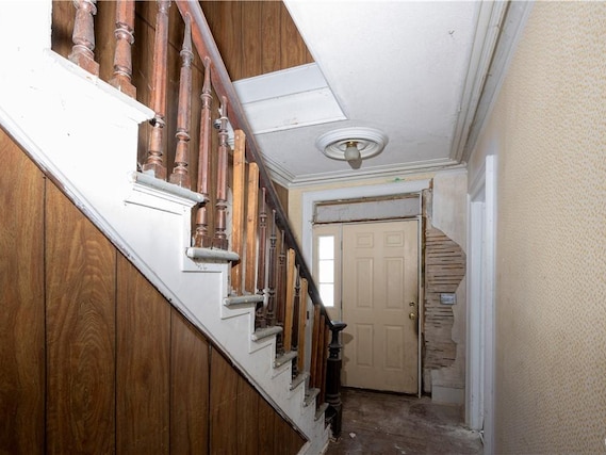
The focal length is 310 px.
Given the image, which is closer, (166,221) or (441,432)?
(166,221)

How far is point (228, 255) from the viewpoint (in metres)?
1.25

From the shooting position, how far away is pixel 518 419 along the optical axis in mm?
1213

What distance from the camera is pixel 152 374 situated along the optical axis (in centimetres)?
99

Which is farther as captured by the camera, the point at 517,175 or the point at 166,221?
the point at 517,175

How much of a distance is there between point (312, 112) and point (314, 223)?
171 cm

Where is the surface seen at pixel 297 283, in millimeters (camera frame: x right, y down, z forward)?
(-36, 385, 2114)

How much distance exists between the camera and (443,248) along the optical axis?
3193 millimetres

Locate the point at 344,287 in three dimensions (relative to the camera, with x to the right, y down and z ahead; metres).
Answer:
(0.49, 0.71, 3.67)

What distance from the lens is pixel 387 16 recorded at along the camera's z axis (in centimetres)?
132

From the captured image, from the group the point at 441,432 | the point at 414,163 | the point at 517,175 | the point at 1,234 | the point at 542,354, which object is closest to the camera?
the point at 1,234

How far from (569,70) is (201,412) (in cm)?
165

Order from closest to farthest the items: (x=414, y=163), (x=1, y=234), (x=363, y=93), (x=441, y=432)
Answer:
(x=1, y=234)
(x=363, y=93)
(x=441, y=432)
(x=414, y=163)

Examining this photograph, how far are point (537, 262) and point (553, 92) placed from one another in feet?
1.82

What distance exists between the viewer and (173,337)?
1058mm

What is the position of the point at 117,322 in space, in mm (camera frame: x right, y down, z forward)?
(-519, 266, 874)

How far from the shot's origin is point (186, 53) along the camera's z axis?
3.63 ft

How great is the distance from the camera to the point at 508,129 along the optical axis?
147cm

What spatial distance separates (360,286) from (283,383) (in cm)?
205

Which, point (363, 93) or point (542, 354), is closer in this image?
point (542, 354)

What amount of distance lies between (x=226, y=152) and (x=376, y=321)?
2.85m

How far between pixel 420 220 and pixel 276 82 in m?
2.07

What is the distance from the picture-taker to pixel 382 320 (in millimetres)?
3479
